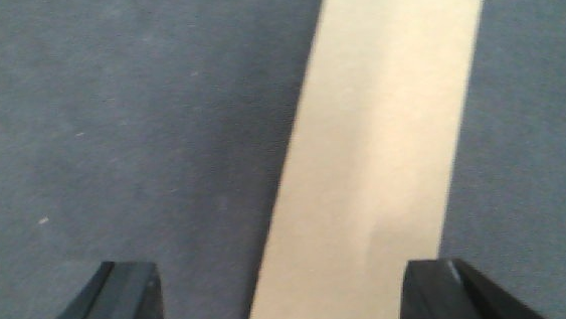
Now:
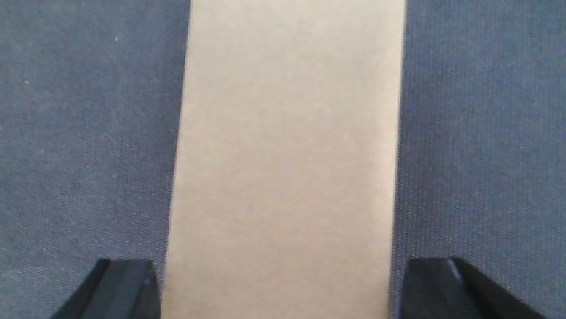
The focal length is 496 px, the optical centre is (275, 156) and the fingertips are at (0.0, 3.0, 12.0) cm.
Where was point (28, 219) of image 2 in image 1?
[92, 217]
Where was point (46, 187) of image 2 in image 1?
[113, 192]
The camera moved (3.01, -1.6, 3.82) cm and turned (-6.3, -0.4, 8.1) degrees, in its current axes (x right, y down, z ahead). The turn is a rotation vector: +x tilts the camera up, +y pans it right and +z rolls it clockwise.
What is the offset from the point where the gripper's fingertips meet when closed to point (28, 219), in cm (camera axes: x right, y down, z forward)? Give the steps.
Same point in image 1: (92, 217)
Lens distortion: small
Corrected for the turn = (92, 217) rotated by (6.3, 0.4, -8.1) degrees = (104, 187)
Shift in x = 104 - 28 = 76 px
Pixels from centre = 104 - 275 = -171 px
Depth = (focal length · move right - pixels from centre · move ahead) / shift = (496 · 3.01 - (-171) · 3.82) / 76 = (1492.96 - (-653.22)) / 76 = 2146.18 / 76 = 28.2 cm
Right of the camera = (x - centre x) · depth / focal length = (28 - 275) · 28.2 / 496 = -14.0 cm
Down from the camera = (y - centre y) · depth / focal length = (219 - 156) · 28.2 / 496 = 3.6 cm
From the fingertips = (right, down, depth) - fingertips = (-14.0, 3.6, 28.2) - (0.0, 3.0, 12.0) = (-14.0, 0.6, 16.2) cm
Would closing now pinch that exact spot? no
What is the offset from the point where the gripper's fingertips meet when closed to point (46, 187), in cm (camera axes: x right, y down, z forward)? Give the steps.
Same point in image 1: (113, 192)
Lens distortion: small
Corrected for the turn = (113, 192) rotated by (6.3, 0.4, -8.1) degrees = (120, 160)
Shift in x = 120 - 46 = 74 px
Pixels from centre = 120 - 275 = -155 px
Depth = (focal length · move right - pixels from centre · move ahead) / shift = (496 · 3.01 - (-155) · 3.82) / 74 = (1492.96 - (-592.1)) / 74 = 2085.06 / 74 = 28.2 cm
Right of the camera ≈ -12.8 cm
Down from the camera ≈ 1.7 cm
From the fingertips = (right, down, depth) - fingertips = (-12.8, 1.7, 28.2) - (0.0, 3.0, 12.0) = (-12.8, -1.3, 16.2) cm
Would closing now pinch that exact spot? no
